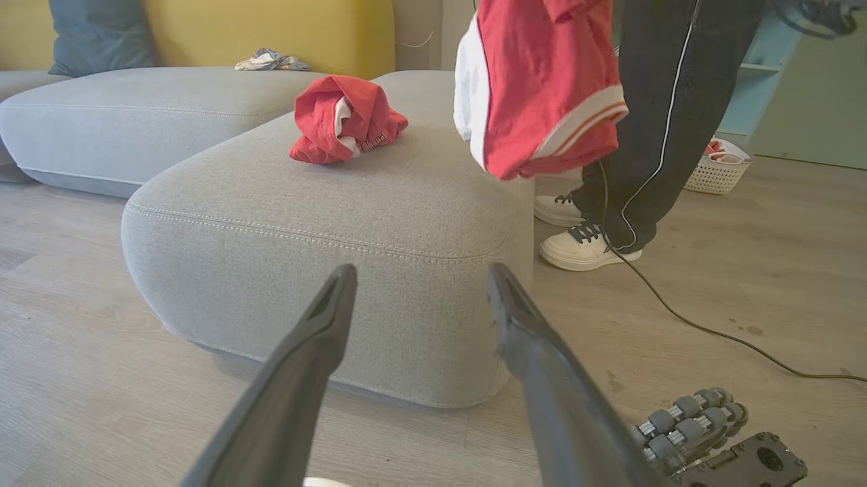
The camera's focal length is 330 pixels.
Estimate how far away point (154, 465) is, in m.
0.46
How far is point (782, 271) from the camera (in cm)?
86.5
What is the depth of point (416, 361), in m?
0.39
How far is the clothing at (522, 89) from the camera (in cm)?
30.0
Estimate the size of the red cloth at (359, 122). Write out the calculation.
Actual span ≈ 15.4 cm
Endpoints: (295, 115), (404, 128)
Span in the image = √((404 − 295)² + (128 − 115)²) = 110 px
